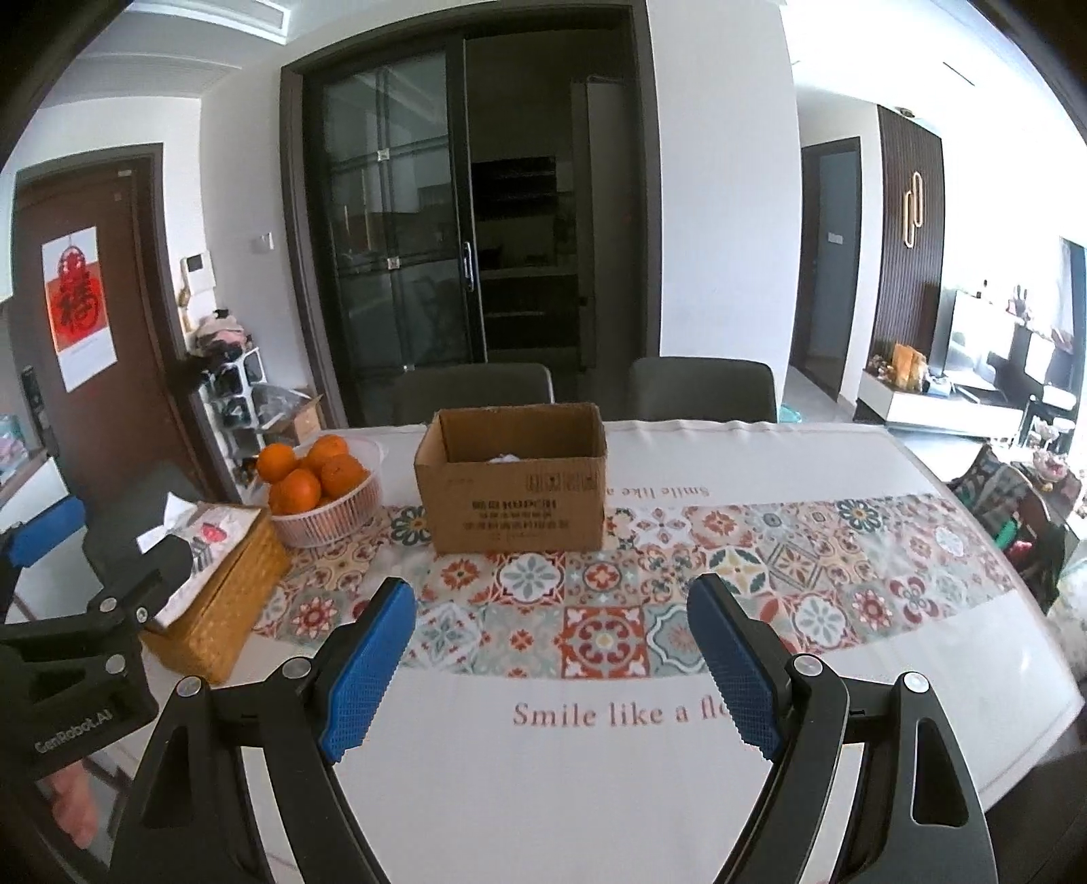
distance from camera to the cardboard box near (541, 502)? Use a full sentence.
Seen from the camera, the cardboard box near (541, 502) lies at a depth of 50.6 cm.

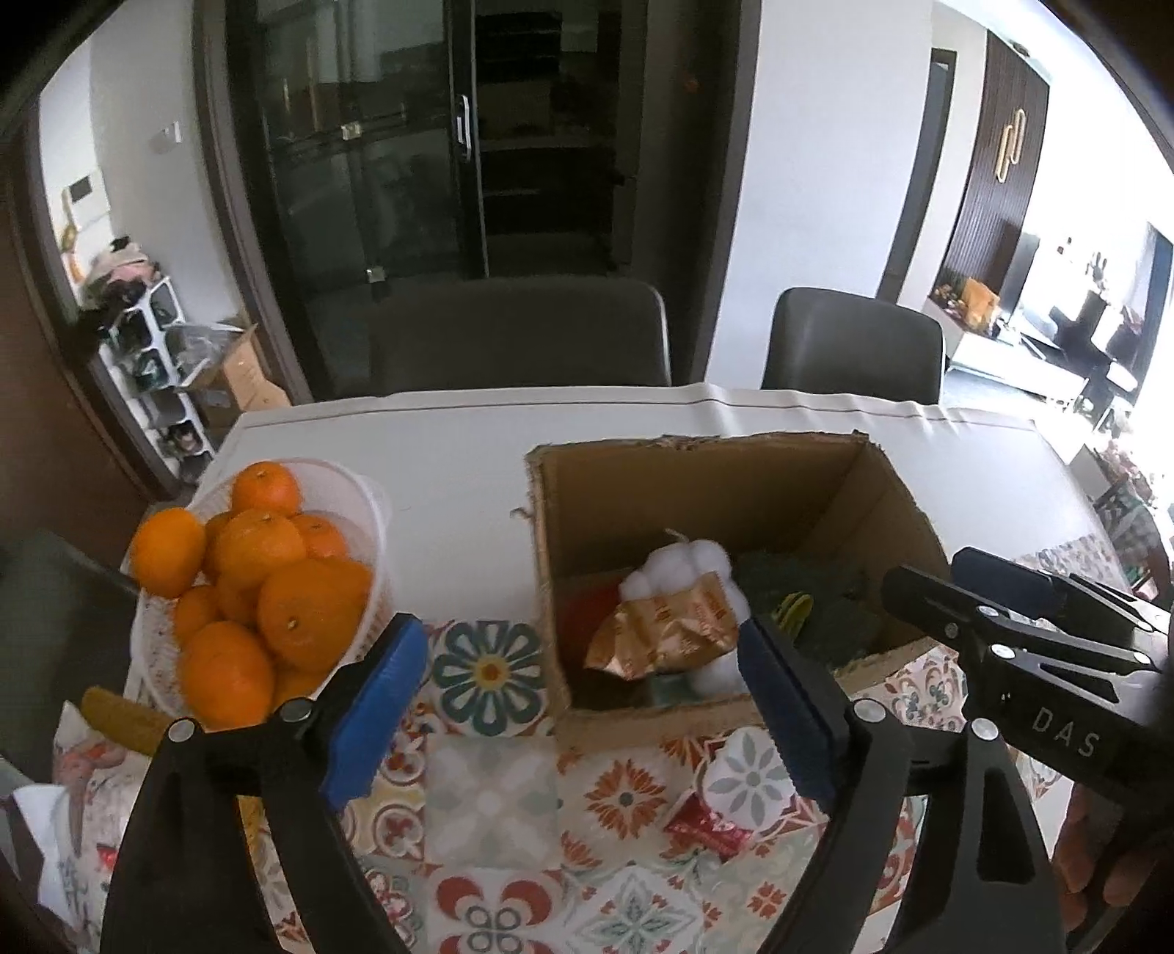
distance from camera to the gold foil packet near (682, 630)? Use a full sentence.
Seen from the camera, the gold foil packet near (682, 630) lies at a depth of 22.5 cm.

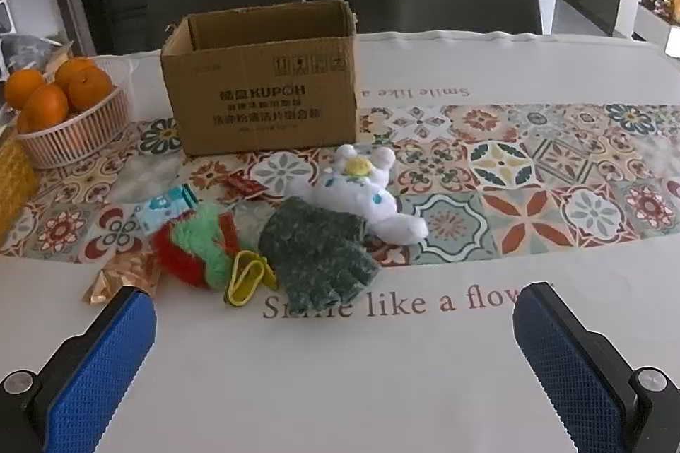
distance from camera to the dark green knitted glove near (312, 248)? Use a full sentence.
Seen from the camera, the dark green knitted glove near (312, 248) lies at a depth of 38.7 cm.

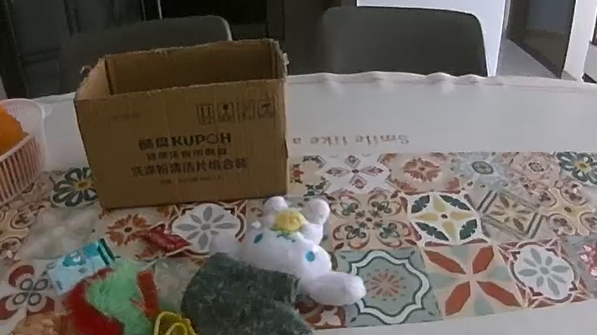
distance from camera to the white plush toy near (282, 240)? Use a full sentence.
Seen from the camera, the white plush toy near (282, 240) lies at a depth of 41.2 cm.

